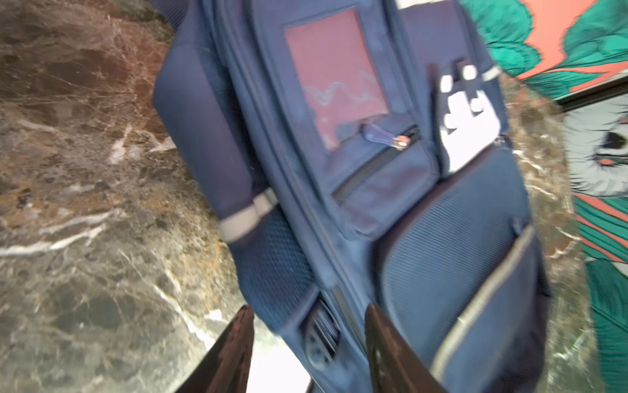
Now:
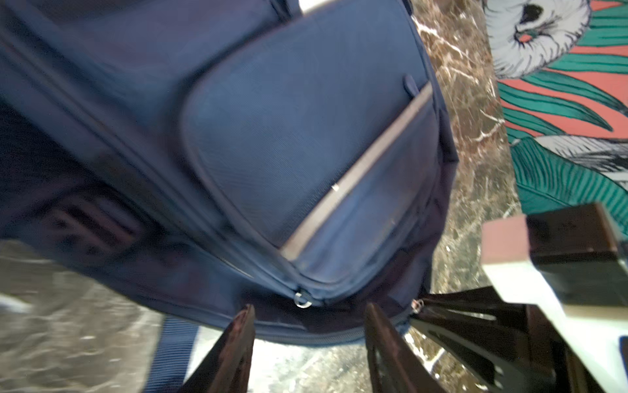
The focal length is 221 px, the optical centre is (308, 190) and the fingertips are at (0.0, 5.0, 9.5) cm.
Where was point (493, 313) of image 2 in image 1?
out of view
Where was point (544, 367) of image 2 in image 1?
out of view
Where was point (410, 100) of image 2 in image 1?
[515, 238]
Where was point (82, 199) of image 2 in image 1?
[313, 310]
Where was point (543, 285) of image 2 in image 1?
out of view
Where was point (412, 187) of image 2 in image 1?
[514, 321]
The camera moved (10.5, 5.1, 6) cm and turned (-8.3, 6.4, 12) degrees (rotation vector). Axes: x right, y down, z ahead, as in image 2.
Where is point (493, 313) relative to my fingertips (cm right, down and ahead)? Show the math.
In image 1: out of view, so can't triangulate
Depth by eye ≈ 14.4 cm
Right of the camera ≈ 12.1 cm
Down from the camera ≈ 7.5 cm
From the fingertips = (right, down, depth) - fingertips = (12.1, 7.5, 14.4) - (0.0, 5.0, 9.5) = (12.1, 2.5, 4.9) cm
Is that point where the fingertips would close? no
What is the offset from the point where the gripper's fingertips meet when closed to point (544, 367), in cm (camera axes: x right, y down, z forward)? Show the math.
In image 1: out of view, so can't triangulate
Depth by eye ≈ 11.1 cm
Right of the camera ≈ 11.9 cm
Down from the camera ≈ 8.3 cm
From the fingertips = (right, down, depth) - fingertips = (11.9, 8.3, 11.1) - (0.0, 5.0, 9.5) = (11.9, 3.3, 1.6) cm
Is that point where the fingertips would close? no
